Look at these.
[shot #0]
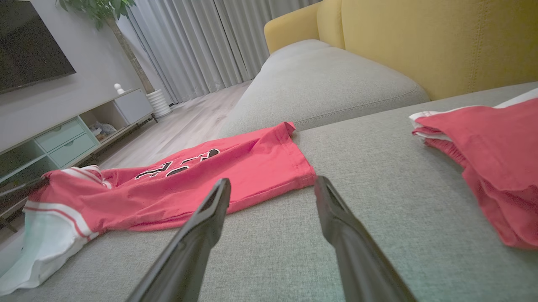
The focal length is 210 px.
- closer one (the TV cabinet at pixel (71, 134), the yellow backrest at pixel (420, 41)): The yellow backrest.
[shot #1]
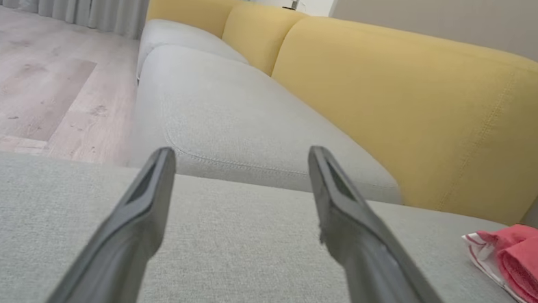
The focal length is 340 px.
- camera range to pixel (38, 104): 1255 mm.
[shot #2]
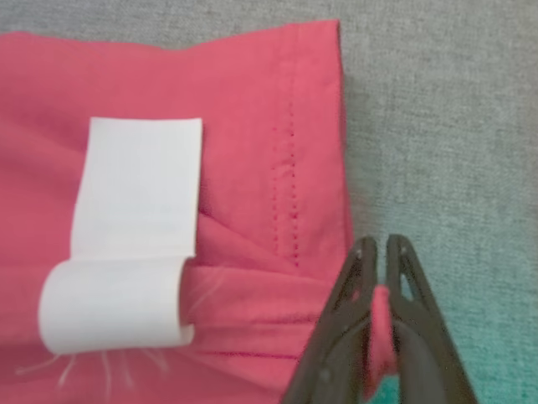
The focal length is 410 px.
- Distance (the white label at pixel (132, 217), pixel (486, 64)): 112 mm.
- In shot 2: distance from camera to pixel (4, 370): 108 mm.
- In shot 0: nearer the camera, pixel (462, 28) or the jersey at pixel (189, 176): The jersey at pixel (189, 176).
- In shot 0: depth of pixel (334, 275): 132 mm.
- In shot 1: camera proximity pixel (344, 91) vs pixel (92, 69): Pixel (344, 91).
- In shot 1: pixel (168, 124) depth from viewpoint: 649 mm.
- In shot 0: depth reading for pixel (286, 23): 2299 mm.
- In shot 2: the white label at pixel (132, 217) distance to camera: 102 mm.
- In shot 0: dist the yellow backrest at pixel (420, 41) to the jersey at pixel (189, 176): 599 mm.
